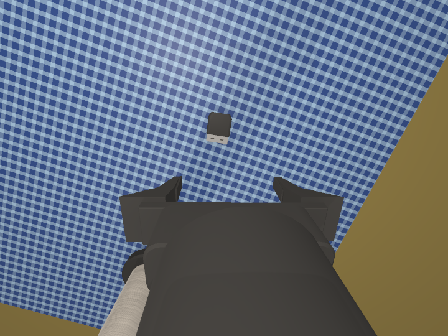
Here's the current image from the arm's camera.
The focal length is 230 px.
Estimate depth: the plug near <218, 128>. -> 33.9 centimeters.
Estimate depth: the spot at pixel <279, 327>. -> 3.5 centimeters.
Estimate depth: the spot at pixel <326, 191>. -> 37.8 centimeters.
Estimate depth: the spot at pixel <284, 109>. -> 34.2 centimeters.
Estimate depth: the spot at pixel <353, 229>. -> 139.9 centimeters.
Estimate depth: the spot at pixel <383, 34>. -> 31.5 centimeters.
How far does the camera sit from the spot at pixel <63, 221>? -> 39.3 centimeters.
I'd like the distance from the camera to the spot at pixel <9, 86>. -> 33.3 centimeters.
